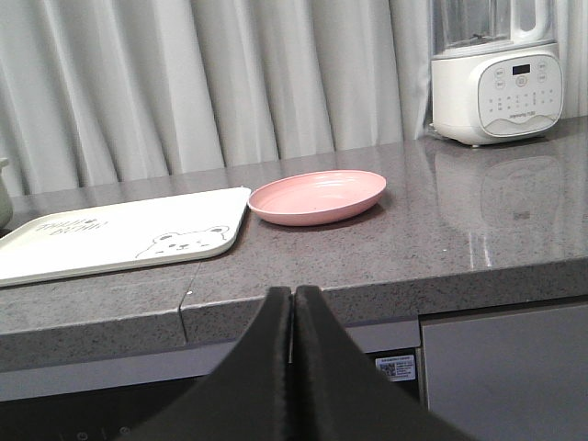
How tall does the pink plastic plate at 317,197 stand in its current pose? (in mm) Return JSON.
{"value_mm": 29}
